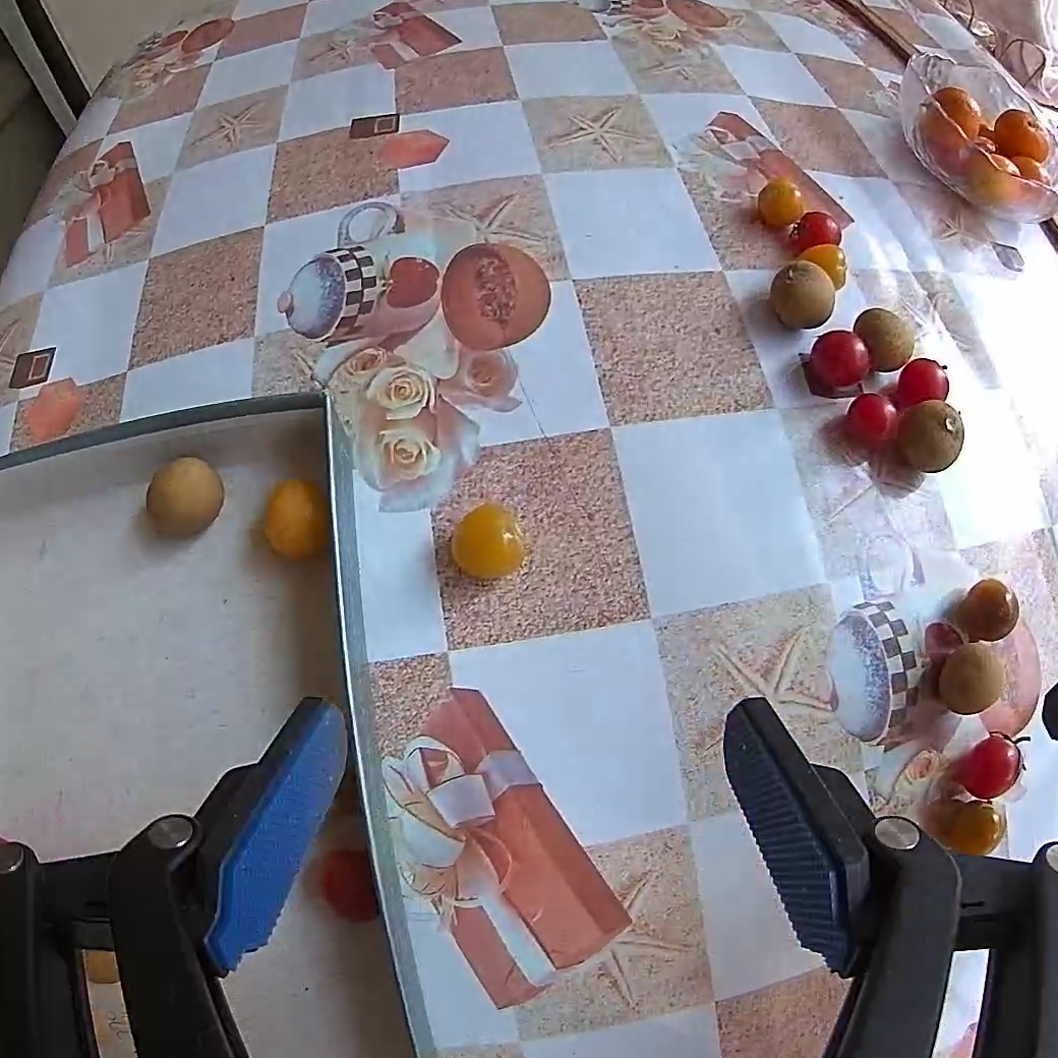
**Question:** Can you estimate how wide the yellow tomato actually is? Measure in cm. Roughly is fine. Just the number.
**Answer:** 2

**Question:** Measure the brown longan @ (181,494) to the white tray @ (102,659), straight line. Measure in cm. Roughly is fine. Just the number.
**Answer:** 7

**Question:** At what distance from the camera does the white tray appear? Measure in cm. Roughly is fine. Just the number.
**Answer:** 18

